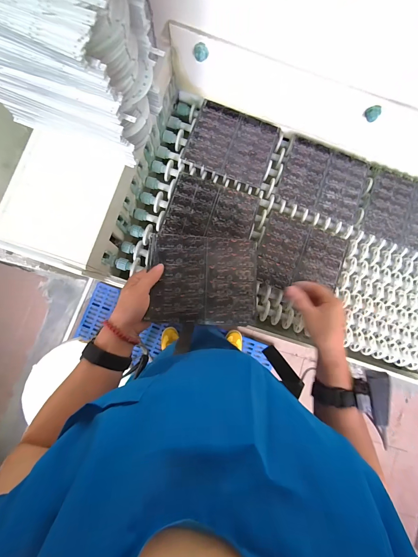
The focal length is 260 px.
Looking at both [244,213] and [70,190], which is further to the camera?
[244,213]

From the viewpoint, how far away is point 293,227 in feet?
1.706

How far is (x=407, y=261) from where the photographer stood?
0.545 m

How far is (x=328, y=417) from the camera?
40.3cm

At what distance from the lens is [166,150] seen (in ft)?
1.756

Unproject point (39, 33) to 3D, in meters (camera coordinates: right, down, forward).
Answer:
(-0.139, -0.201, 0.214)

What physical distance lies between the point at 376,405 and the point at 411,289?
0.288 metres

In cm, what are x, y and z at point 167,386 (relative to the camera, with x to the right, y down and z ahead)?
(-4.1, 10.9, 26.3)

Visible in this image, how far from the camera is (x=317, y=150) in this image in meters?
0.545

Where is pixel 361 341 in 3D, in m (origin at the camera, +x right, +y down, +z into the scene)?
(0.301, 0.125, 0.514)

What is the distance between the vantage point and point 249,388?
0.270 meters

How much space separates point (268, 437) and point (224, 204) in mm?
404

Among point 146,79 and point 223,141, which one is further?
point 223,141

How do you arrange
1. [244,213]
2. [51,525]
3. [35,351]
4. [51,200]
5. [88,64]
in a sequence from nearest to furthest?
1. [51,525]
2. [88,64]
3. [51,200]
4. [244,213]
5. [35,351]

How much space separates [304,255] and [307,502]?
0.407m

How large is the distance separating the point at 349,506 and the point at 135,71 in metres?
0.451

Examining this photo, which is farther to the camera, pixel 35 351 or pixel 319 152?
pixel 35 351

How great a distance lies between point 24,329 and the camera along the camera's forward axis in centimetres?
144.4

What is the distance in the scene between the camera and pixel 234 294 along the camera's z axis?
0.432 metres

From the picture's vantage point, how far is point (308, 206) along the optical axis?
529 millimetres

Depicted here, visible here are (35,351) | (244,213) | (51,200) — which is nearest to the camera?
(51,200)

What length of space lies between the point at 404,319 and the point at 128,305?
535mm

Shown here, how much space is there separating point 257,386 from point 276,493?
10.2cm
